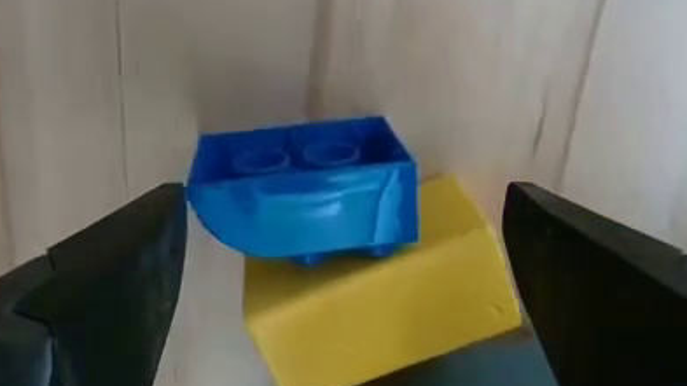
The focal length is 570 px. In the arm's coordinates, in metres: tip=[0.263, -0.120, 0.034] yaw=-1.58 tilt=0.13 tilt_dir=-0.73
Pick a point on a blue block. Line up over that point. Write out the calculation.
Blue block: at (303, 189)
Going straight down, the gripper lands at: (337, 196)
Error right in the picture ≈ -0.007 m
Error up in the picture ≈ 0.001 m
Picture right, in the arm's axes = (cos(yaw), sin(yaw)) = (cos(-1.58), sin(-1.58)) = (-0.009, -1.000)
Picture up, in the arm's axes = (-sin(yaw), cos(yaw)) = (1.000, -0.009)
Move = error right × picture right + error up × picture up = -0.007 × (-0.009, -1.000) + 0.001 × (1.000, -0.009) = (0.001, 0.007) m
New position = tip + move = (0.263, -0.120) + (0.001, 0.007) = (0.264, -0.113) m
Length of the move = √(0.001² + 0.007²) = 0.007 m
Already lined up (within 0.02 m)? 0.007 < 0.02, so yes
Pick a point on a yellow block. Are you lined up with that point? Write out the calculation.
Yellow block: at (348, 318)
Going straight down, the gripper lands at: (337, 196)
Error right in the picture ≈ 0.004 m
Error up in the picture ≈ -0.032 m
Picture right, in the arm's axes = (cos(yaw), sin(yaw)) = (cos(-1.58), sin(-1.58)) = (-0.009, -1.000)
Picture up, in the arm's axes = (-sin(yaw), cos(yaw)) = (1.000, -0.009)
Move = error right × picture right + error up × picture up = 0.004 × (-0.009, -1.000) + (-0.032) × (1.000, -0.009) = (-0.032, -0.004) m
New position = tip + move = (0.263, -0.120) + (-0.032, -0.004) = (0.231, -0.124) m
Length of the move = √((-0.032)² + (-0.004)²) = 0.032 m
Lined up (within 0.02 m)? 0.032 ≥ 0.02, so no
